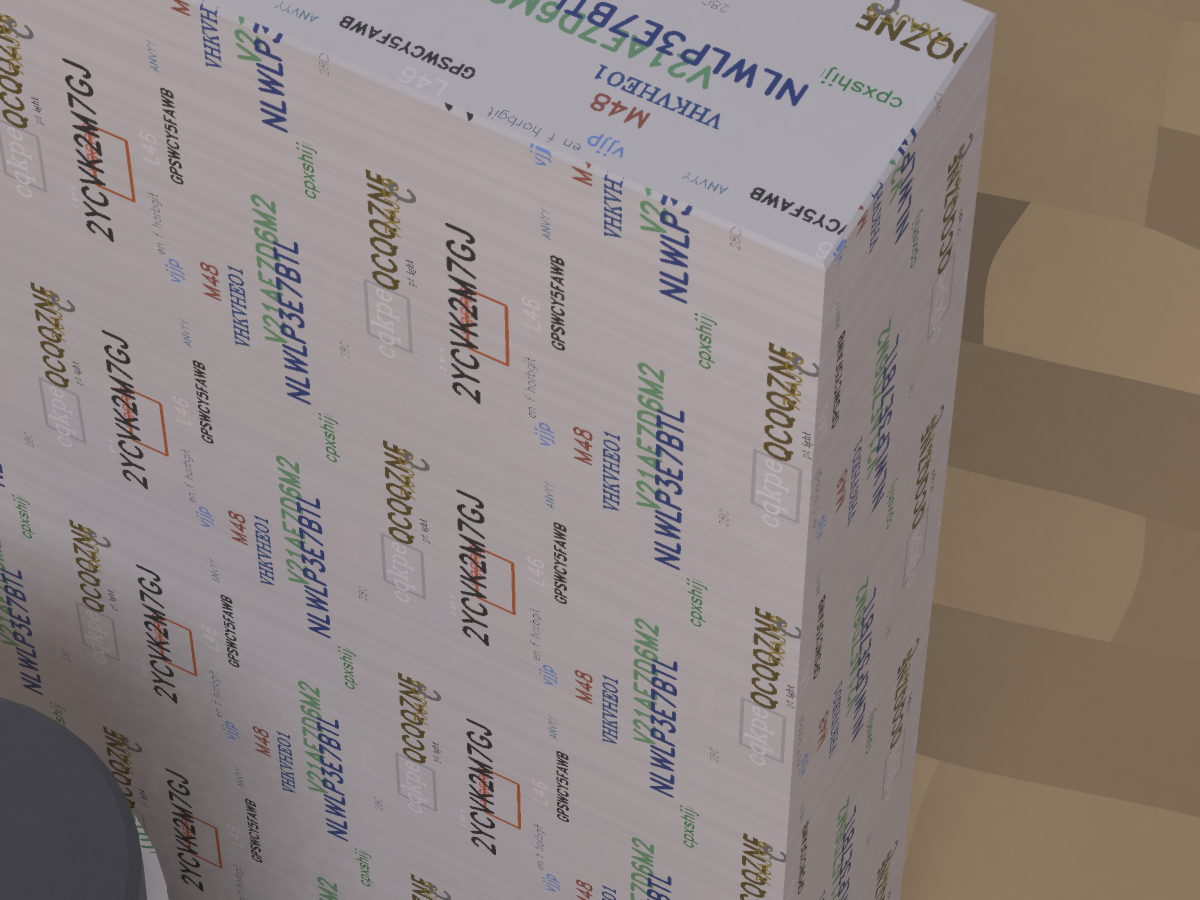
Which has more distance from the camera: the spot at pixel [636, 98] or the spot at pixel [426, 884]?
spot at pixel [426, 884]
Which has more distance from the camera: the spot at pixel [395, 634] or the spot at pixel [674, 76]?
spot at pixel [395, 634]
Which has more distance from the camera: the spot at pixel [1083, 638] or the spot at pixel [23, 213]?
spot at pixel [1083, 638]
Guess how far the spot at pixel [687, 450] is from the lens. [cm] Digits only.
66.5
